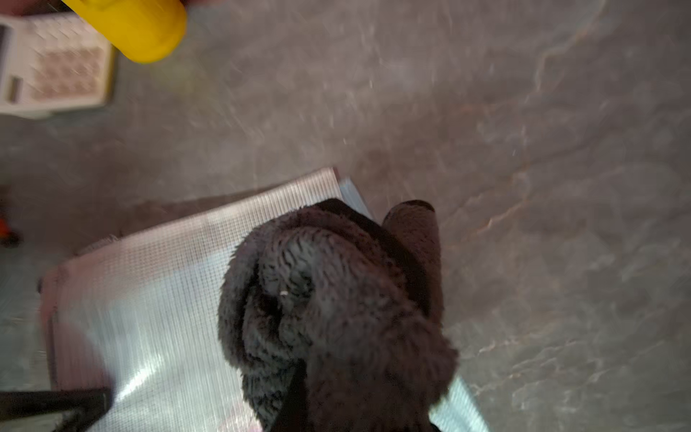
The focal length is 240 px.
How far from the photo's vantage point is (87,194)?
27.4 centimetres

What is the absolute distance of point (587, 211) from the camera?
0.194 m

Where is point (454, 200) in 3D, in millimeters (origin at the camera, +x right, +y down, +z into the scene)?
(98, -11, 211)

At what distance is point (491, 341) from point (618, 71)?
244 mm

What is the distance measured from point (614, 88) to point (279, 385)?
0.326 meters

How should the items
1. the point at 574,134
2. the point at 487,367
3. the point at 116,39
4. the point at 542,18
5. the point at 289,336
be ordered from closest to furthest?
the point at 289,336 < the point at 487,367 < the point at 574,134 < the point at 542,18 < the point at 116,39

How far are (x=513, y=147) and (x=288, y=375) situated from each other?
23.9 cm

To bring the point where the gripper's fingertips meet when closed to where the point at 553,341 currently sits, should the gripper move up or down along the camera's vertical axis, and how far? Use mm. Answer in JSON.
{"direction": "down", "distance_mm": 38}

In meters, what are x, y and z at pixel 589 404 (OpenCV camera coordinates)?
(0.174, 0.125, 0.170)

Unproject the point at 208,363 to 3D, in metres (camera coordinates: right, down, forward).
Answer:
(-0.110, 0.115, 0.200)

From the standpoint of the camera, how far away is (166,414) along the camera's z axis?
0.194 m

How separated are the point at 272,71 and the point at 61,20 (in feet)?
0.942

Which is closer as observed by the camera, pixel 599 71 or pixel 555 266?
pixel 555 266

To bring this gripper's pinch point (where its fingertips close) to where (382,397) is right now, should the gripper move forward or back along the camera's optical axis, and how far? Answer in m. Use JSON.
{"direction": "back", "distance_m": 0.042}

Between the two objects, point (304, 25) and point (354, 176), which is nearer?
point (354, 176)

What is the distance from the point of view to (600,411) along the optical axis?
16.9cm

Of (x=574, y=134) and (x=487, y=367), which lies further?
(x=574, y=134)

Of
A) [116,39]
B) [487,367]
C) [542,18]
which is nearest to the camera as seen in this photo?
[487,367]

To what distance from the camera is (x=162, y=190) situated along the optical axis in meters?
0.259

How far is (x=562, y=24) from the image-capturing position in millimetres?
227

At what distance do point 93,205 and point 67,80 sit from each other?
15.0 cm

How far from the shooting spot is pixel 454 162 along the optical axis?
21.8cm

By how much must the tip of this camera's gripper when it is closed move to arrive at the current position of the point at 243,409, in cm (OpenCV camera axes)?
(-8.0, 9.8, 10.2)

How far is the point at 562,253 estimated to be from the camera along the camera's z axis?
19.1 centimetres

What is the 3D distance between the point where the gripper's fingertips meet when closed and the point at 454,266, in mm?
141

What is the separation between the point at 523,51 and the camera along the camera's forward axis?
0.747 feet

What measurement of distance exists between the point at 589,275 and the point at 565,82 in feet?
0.515
